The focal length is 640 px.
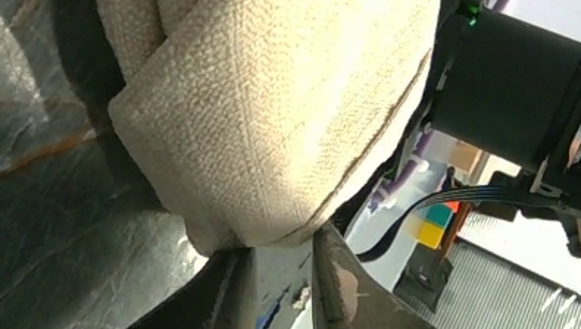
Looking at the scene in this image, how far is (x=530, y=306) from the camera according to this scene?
4.241 metres

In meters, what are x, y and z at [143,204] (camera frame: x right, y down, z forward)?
(-0.028, 0.008, 0.122)

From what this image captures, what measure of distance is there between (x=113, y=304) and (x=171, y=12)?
0.238 feet

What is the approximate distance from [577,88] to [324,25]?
0.686 feet

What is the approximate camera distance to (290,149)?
0.107 metres

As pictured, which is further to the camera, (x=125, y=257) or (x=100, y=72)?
(x=125, y=257)

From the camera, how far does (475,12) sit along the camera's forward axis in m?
0.286

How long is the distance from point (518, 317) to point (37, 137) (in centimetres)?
454.2

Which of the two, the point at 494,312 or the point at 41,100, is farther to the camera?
the point at 494,312

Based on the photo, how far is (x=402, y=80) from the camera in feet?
0.460

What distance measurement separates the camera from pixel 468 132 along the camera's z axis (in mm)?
291

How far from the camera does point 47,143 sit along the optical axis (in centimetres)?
8.9

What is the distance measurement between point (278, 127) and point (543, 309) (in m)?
4.567

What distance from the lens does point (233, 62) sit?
0.269 ft

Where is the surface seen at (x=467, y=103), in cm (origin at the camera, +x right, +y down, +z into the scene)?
(7.8, -2.7, 28.2)

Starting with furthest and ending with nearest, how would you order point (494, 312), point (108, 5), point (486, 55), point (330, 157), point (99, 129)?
point (494, 312)
point (486, 55)
point (330, 157)
point (99, 129)
point (108, 5)

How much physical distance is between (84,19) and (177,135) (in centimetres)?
2.0

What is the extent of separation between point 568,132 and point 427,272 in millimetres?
4071

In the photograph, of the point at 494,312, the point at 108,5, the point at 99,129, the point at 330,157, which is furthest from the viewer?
the point at 494,312

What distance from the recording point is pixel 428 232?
2.619ft

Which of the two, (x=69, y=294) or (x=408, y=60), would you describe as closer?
(x=69, y=294)

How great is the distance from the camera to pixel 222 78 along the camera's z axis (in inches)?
3.28

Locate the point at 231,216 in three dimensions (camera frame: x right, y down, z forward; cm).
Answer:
(-1.1, 0.9, 11.4)
